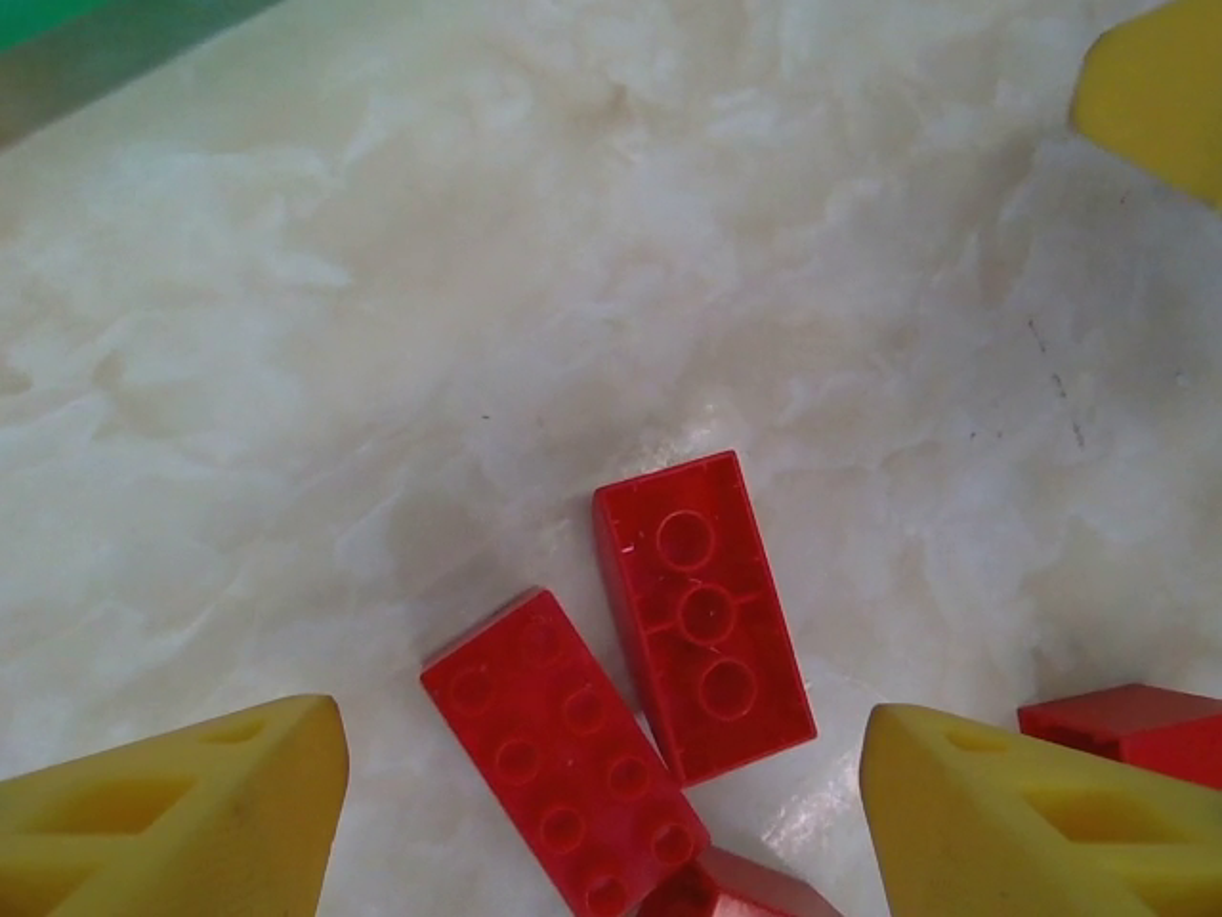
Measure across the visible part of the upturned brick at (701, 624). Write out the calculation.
Actual size ≈ 6.4 cm
Endpoints: (656, 472), (743, 765)
Size in pixels = √((743 - 656)² + (765 - 472)²) = 306 px
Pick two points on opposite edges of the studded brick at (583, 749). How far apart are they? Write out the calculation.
Actual size ≈ 3.1 cm
Endpoints: (500, 805), (632, 717)
Size in pixels = √((632 - 500)² + (805 - 717)²) = 159 px
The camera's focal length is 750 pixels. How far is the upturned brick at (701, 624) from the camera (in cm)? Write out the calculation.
Depth = focal length × actual size / size in pixels = 750 × 6.4 / 306 = 15.7 cm
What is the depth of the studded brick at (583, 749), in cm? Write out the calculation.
Depth = focal length × actual size / size in pixels = 750 × 3.1 / 159 = 14.6 cm
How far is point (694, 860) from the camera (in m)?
0.157
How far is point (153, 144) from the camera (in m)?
0.168
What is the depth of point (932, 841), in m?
0.076
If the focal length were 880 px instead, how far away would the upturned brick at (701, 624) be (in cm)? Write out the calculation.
Depth = focal length × actual size / size in pixels = 880 × 6.4 / 306 = 18.4 cm
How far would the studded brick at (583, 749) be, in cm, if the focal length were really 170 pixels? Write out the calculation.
Depth = focal length × actual size / size in pixels = 170 × 3.1 / 159 = 3.3 cm
